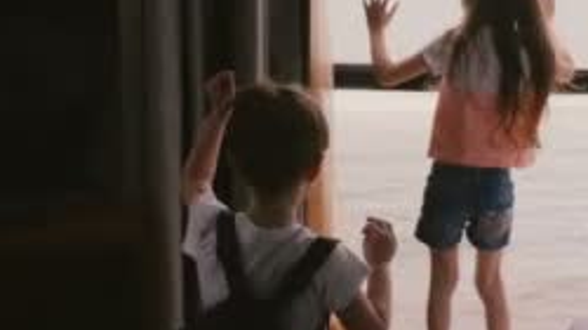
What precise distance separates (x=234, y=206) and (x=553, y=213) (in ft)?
13.2

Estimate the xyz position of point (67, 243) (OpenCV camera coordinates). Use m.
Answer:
(-0.57, 0.20, 2.76)

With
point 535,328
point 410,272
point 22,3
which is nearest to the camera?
point 22,3

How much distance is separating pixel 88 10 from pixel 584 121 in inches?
271

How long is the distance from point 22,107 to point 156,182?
1.28 feet

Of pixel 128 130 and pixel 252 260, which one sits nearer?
pixel 252 260

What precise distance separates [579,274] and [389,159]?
8.51 ft

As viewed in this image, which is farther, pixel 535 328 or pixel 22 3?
pixel 535 328

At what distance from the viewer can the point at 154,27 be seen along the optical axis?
2762mm

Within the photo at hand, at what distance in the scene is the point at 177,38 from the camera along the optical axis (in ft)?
9.17

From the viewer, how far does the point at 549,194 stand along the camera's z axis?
6.85m

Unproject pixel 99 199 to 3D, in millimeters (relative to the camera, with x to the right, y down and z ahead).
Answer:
(-493, 88, 2776)

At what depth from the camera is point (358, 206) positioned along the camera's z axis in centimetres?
647

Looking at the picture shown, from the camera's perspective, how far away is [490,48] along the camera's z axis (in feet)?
8.68

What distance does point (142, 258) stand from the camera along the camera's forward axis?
2.83 meters

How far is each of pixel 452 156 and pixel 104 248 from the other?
3.05 feet

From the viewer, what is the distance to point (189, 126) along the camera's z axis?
2.87 meters

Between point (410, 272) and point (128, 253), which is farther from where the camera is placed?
point (410, 272)

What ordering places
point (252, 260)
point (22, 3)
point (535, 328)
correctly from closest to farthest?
point (252, 260) < point (22, 3) < point (535, 328)

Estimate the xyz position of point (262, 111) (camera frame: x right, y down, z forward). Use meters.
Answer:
(-0.04, -0.08, 1.55)

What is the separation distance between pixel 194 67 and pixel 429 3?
321 inches

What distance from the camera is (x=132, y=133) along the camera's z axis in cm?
300

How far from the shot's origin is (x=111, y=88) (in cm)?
274
